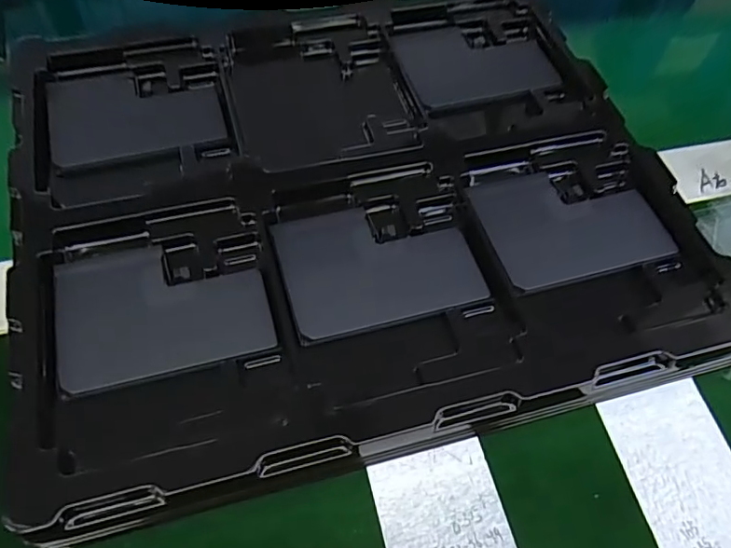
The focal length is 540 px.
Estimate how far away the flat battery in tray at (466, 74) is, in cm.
33.6
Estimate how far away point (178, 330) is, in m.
0.240
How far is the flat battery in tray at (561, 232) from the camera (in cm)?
27.6
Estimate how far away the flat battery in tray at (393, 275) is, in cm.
26.1
